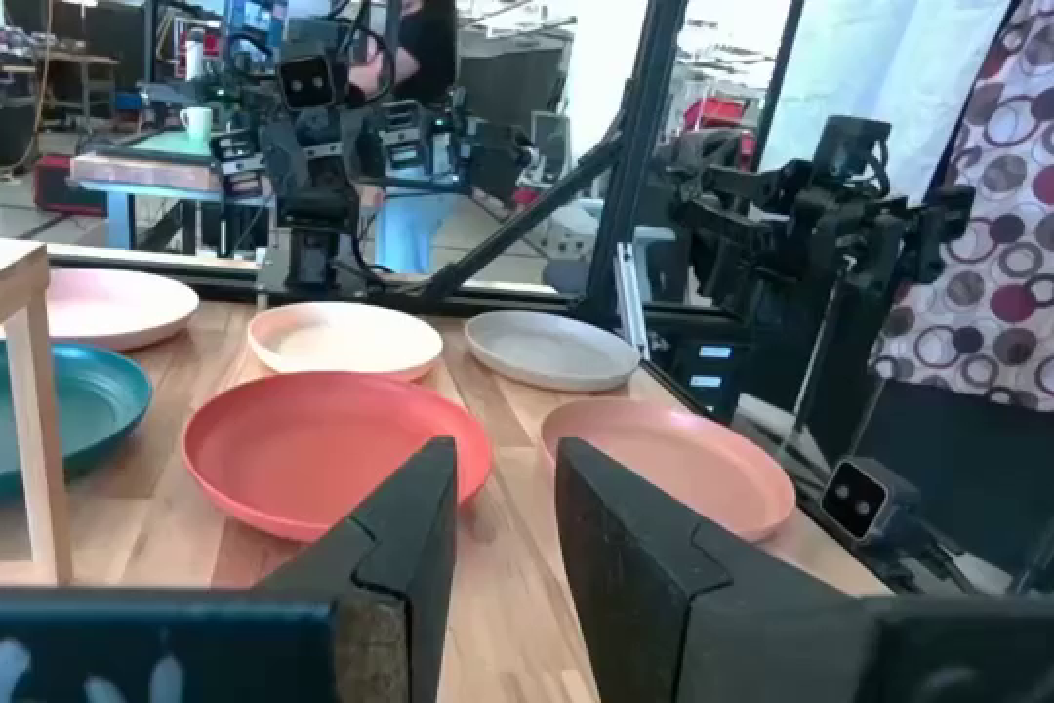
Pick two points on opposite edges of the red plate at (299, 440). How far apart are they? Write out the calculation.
Physical size ≈ 19.0 cm
Opposite edges: (198, 482), (467, 413)
Apparent size = sqrt((467 - 198)^2 + (482 - 413)^2) = 278 px
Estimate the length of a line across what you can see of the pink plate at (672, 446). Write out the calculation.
Physical size ≈ 18.8 cm
Opposite edges: (550, 414), (796, 505)
Apparent size = sqrt((796 - 550)^2 + (505 - 414)^2) = 262 px
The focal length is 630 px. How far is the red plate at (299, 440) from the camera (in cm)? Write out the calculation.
Distance from the camera = focal length * physical size / apparent size = 630 * 19.0 / 278 = 43.1 cm
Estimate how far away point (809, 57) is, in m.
2.427
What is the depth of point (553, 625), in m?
0.327
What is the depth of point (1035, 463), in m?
1.938
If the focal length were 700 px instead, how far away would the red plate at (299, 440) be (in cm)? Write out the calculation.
Distance from the camera = focal length * physical size / apparent size = 700 * 19.0 / 278 = 47.8 cm
